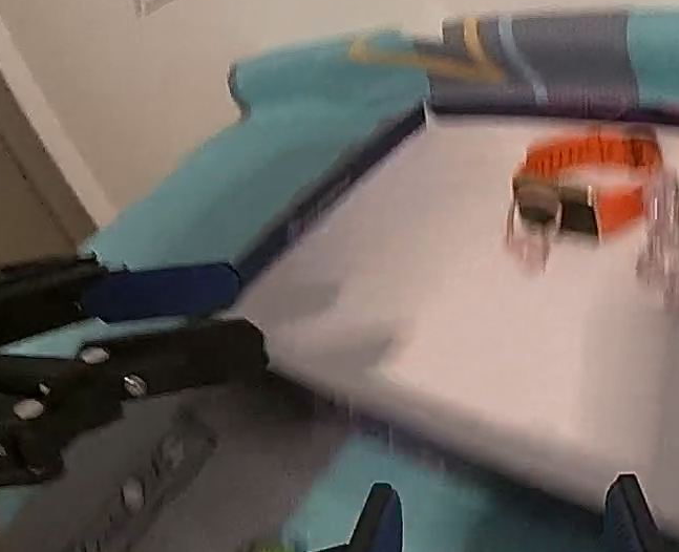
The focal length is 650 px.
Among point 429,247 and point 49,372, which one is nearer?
point 49,372

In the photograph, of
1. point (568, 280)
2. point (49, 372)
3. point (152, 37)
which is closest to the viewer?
point (49, 372)

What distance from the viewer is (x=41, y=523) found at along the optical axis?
282mm

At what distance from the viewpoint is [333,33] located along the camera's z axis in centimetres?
53.2

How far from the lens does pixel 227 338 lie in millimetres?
180

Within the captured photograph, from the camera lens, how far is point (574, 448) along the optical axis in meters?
0.180

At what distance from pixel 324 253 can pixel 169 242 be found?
0.582ft

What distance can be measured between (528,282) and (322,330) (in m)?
0.093

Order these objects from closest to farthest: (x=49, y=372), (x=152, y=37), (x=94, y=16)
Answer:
(x=49, y=372) → (x=152, y=37) → (x=94, y=16)

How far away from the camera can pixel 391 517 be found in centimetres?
10.7

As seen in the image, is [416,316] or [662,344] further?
[416,316]

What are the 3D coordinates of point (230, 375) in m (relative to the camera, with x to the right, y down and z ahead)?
(-0.032, 0.028, 0.183)

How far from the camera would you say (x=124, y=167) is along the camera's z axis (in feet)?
3.943

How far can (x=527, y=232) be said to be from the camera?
27.0cm

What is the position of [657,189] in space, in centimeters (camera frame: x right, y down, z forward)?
(11.9, -3.5, 22.2)

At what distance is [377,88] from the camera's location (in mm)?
499

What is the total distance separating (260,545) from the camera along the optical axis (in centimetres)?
21.2

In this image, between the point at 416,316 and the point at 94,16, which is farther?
the point at 94,16

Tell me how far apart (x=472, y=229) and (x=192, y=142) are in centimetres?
67.8

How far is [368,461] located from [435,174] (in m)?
0.180

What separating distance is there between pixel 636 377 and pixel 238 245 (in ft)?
0.870

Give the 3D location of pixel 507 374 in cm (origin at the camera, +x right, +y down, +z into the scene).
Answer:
(5.8, 3.4, 21.6)

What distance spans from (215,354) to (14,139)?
137.5cm
